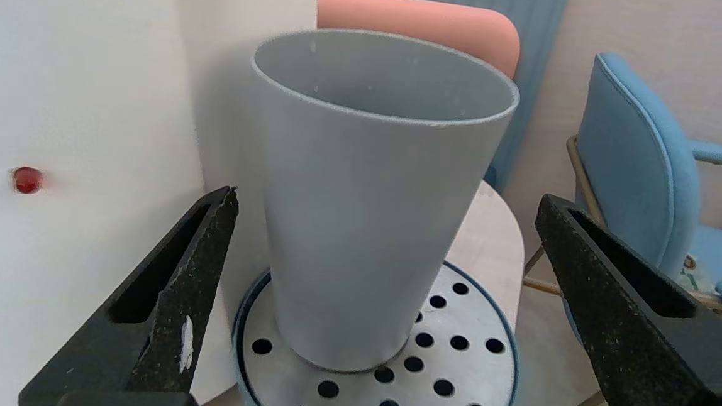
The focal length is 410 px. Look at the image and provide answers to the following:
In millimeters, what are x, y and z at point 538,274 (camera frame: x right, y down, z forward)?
(564, 228, 1306)

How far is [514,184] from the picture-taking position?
119.7 centimetres

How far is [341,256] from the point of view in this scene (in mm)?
125

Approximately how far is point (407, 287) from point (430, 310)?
0.06 m

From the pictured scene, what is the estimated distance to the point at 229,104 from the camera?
5.48 inches

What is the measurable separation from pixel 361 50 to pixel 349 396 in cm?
13.0

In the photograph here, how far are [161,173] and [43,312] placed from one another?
64mm

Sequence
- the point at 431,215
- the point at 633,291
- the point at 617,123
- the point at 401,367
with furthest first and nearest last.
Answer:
the point at 617,123 > the point at 401,367 > the point at 431,215 > the point at 633,291

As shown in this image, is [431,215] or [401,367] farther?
[401,367]

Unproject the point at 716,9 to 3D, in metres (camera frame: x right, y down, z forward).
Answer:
(0.724, -0.395, 0.865)

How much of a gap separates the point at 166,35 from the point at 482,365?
0.541 feet

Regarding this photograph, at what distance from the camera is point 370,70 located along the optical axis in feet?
0.51

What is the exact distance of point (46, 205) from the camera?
0.377 ft

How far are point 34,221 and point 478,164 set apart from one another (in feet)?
0.42

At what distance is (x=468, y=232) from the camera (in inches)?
13.41

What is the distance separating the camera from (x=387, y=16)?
40.24 inches

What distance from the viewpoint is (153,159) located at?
0.408ft

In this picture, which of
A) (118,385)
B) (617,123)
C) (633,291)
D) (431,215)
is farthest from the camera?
(617,123)

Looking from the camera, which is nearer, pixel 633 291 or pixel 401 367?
pixel 633 291

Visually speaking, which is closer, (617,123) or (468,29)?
(617,123)

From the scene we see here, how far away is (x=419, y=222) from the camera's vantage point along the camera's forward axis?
0.386 ft

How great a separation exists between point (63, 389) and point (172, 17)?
0.10 meters

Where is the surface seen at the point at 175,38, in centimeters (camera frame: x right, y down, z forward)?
(-5.2, -4.7, 11.6)
